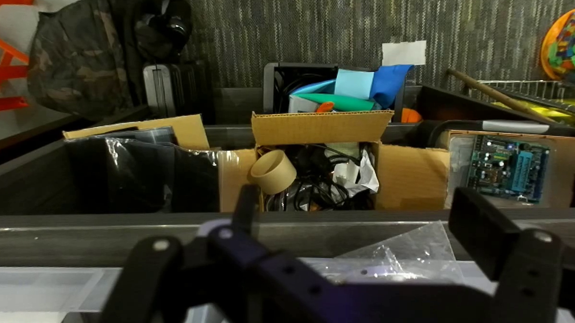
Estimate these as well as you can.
how far the spot at (353, 296) from the open cardboard box at (412, 177)
53.6 centimeters.
So how far away from us is the open cardboard box at (412, 177) in this picture?
58.0 centimeters.
How far back from the lens is the spot at (127, 316)?
8.0 centimeters.
